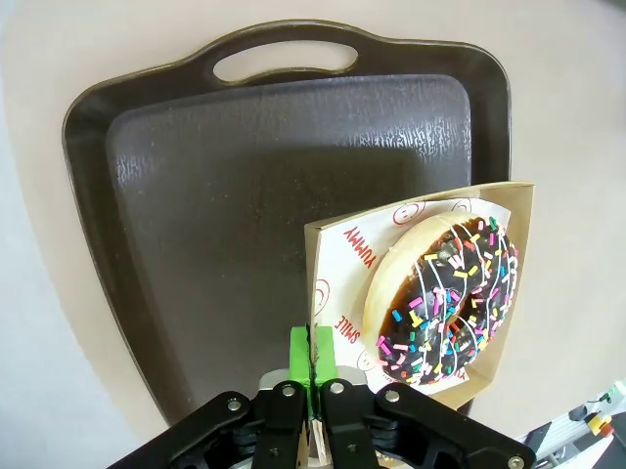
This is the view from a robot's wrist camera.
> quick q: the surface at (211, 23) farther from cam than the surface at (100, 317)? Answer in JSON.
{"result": false}
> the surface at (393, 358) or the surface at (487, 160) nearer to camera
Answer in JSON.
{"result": "surface at (393, 358)"}
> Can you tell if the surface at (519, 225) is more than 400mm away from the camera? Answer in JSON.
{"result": false}
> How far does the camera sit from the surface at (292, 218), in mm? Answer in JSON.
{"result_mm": 236}
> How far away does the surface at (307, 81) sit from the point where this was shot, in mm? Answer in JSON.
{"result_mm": 204}
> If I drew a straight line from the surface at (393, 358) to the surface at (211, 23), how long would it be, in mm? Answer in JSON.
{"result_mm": 215}
